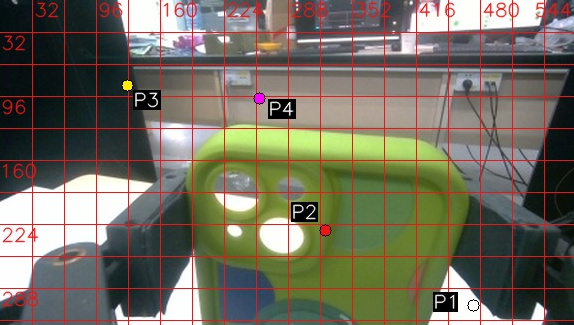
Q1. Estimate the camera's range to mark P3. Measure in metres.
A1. 1.29 meters

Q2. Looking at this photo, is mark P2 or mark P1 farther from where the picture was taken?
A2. mark P1

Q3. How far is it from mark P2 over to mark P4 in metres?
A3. 1.64 meters

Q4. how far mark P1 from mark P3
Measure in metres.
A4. 1.42 meters

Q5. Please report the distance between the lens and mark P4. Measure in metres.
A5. 1.67 meters

